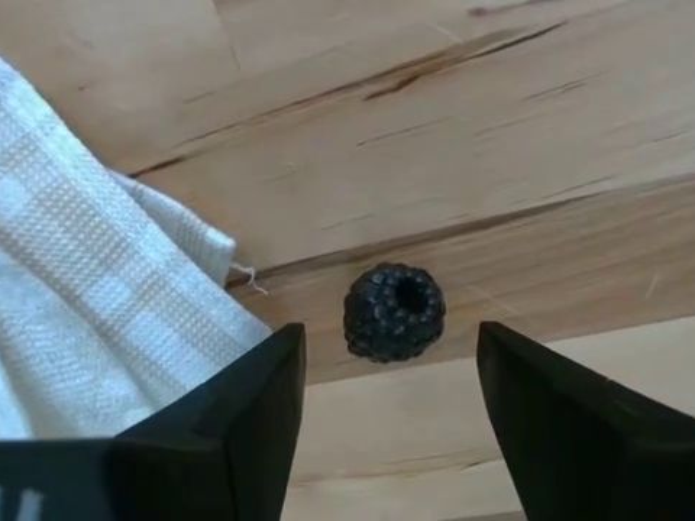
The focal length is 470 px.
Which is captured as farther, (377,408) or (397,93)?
(377,408)

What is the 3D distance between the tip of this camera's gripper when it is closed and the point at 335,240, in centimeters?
2.8

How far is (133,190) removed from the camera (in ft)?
0.319

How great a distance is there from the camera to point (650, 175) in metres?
0.101

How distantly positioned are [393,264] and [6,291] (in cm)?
7.7

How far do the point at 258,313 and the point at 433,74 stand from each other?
0.236ft

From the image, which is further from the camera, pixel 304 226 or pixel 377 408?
pixel 377 408

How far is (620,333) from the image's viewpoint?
128 millimetres

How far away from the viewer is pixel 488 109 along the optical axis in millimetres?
94

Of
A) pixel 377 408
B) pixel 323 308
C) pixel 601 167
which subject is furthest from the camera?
pixel 377 408

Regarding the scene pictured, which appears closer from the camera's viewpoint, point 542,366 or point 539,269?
point 542,366

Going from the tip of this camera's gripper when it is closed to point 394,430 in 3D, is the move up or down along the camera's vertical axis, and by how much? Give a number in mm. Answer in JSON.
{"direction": "down", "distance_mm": 38}

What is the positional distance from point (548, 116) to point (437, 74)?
0.025m

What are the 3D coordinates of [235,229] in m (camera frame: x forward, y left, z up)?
(0.110, 0.026, 0.007)

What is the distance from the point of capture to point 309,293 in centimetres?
12.1

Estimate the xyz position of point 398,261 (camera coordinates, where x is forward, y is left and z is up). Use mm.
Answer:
(115, -13, 0)

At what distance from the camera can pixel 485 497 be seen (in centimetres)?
17.6

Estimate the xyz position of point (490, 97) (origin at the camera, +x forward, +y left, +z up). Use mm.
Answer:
(92, -28, 32)

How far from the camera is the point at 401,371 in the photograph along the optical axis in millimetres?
138

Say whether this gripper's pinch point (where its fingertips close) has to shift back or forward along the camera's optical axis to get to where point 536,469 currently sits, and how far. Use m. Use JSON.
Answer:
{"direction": "back", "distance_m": 0.031}

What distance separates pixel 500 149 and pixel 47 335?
0.325ft

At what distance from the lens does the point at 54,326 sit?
0.297 feet

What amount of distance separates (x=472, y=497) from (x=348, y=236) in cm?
12.5

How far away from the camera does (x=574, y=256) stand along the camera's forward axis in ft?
0.372

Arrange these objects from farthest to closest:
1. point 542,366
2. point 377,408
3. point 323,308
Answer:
point 377,408 > point 323,308 > point 542,366

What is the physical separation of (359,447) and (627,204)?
111 mm

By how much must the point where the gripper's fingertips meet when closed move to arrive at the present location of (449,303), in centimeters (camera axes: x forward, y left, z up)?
(1.3, -1.5, 0.8)
